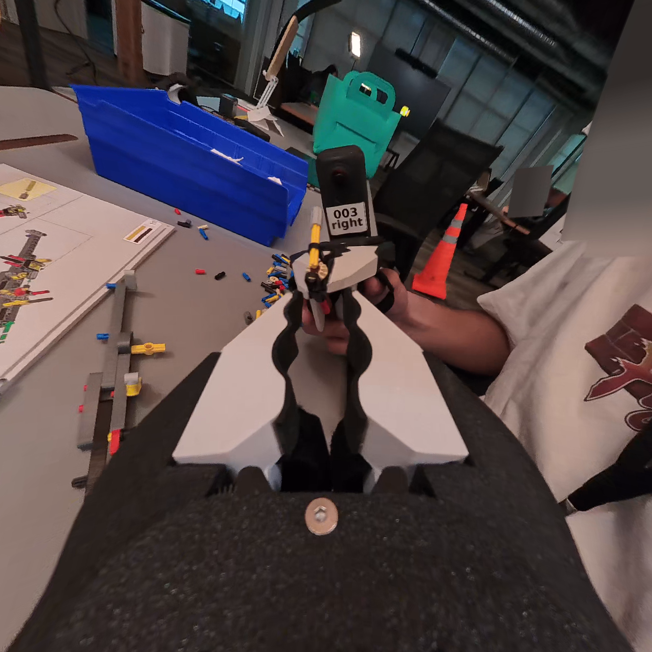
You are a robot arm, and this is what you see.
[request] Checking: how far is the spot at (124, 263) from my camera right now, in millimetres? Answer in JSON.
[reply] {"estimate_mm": 294}
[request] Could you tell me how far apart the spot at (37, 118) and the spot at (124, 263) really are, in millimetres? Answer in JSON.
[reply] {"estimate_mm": 400}
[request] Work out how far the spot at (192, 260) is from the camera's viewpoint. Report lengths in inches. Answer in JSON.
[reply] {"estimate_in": 13.7}
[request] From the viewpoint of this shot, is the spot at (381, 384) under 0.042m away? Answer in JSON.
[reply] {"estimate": false}
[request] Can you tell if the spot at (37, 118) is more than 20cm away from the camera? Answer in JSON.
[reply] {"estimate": true}
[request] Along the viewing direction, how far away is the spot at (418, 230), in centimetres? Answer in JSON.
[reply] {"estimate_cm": 111.7}
